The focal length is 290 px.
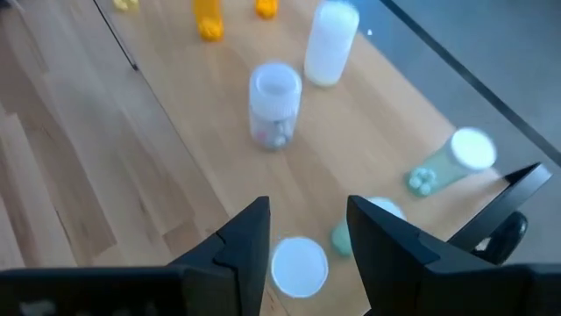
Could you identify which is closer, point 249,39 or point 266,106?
point 266,106

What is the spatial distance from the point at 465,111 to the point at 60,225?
175.7 cm

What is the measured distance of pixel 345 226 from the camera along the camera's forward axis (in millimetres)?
191

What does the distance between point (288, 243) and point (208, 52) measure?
0.640 ft

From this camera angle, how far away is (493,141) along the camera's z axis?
4.809 feet

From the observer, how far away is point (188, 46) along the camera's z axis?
10.00 inches

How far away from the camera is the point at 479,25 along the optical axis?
1.825m

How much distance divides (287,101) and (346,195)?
0.277ft

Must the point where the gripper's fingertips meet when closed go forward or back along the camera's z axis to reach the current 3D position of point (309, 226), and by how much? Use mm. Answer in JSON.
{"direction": "forward", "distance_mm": 90}

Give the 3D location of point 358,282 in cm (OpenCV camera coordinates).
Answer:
(4.8, 8.2, 18.7)

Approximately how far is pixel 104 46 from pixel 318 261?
18.57 inches

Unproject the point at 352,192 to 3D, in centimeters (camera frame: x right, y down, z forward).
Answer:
(5.0, 2.6, 21.2)

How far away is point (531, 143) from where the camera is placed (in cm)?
148.4

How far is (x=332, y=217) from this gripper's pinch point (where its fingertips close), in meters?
0.099

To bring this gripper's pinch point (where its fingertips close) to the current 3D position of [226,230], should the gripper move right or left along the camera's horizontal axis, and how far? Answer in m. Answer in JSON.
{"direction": "left", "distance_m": 0.027}

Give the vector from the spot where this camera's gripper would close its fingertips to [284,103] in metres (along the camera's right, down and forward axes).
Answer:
(-0.012, -0.053, 0.066)

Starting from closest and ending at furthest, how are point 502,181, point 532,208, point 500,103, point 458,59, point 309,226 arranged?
point 309,226, point 502,181, point 532,208, point 500,103, point 458,59

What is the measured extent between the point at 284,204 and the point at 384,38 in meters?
1.774

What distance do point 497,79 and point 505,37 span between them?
385 mm

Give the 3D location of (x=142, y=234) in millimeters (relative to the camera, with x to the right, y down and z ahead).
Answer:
(-167, 88, 326)

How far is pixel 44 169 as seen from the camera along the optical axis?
1.133 feet

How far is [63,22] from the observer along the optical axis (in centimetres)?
43.9

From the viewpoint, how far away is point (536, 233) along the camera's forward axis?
1.274 m

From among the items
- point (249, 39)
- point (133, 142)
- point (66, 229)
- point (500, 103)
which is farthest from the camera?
point (500, 103)

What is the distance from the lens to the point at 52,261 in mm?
307

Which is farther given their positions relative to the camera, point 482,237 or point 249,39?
point 249,39

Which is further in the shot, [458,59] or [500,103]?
[458,59]
